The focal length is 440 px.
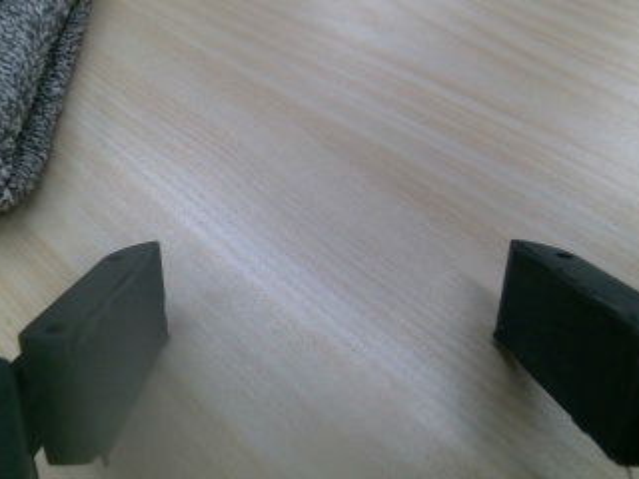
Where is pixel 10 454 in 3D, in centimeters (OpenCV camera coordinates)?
(-3.2, 2.2, 4.2)

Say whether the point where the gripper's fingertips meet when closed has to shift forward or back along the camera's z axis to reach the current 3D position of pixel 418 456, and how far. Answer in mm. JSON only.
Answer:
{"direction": "back", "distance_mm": 23}

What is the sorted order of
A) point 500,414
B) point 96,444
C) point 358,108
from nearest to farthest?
point 96,444, point 500,414, point 358,108

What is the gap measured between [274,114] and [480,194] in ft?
0.21

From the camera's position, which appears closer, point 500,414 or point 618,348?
point 618,348

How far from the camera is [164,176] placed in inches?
4.78

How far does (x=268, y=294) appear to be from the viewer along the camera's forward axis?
0.10m

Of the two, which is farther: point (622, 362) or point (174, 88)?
point (174, 88)

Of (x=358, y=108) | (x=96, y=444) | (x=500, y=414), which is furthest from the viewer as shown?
(x=358, y=108)

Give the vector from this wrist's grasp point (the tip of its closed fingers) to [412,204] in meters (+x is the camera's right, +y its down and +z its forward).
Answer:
(0.023, -0.016, 0.008)

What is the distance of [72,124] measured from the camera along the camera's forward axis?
129mm

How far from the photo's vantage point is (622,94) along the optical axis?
0.14 metres

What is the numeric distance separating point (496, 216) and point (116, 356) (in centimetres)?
9.9

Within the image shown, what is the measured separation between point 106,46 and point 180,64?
2.9 cm

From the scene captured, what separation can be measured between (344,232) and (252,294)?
29 mm

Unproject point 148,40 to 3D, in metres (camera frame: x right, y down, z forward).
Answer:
(-0.061, -0.071, 0.150)

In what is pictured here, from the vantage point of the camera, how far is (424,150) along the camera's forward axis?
5.12 inches

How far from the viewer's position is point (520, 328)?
85mm

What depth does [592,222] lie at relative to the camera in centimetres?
12.0

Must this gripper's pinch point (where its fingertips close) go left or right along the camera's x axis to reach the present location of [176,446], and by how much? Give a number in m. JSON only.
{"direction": "left", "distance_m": 0.031}

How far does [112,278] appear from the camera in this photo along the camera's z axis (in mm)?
70

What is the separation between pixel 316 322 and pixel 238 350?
0.75 inches

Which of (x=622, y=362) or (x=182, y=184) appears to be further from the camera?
(x=182, y=184)

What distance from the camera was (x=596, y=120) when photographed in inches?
5.48

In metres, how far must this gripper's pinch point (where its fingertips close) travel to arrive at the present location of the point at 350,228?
0.01

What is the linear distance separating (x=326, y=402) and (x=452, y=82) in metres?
0.11

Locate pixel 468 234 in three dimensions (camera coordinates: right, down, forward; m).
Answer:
(0.039, -0.001, 0.117)
